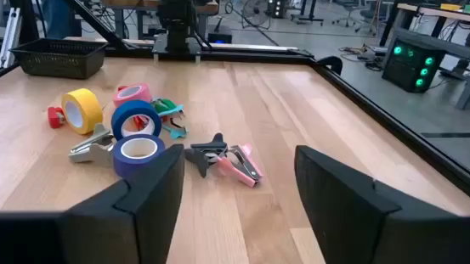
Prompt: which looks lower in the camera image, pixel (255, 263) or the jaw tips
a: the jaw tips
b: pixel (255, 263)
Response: b

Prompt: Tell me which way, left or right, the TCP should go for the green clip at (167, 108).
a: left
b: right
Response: a

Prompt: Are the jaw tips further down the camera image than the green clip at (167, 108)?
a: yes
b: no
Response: a

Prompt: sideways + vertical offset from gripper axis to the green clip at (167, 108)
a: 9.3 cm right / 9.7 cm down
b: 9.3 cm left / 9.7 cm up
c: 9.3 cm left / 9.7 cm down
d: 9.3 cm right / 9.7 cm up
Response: c

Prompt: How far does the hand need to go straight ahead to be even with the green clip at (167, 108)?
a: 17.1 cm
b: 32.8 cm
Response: b

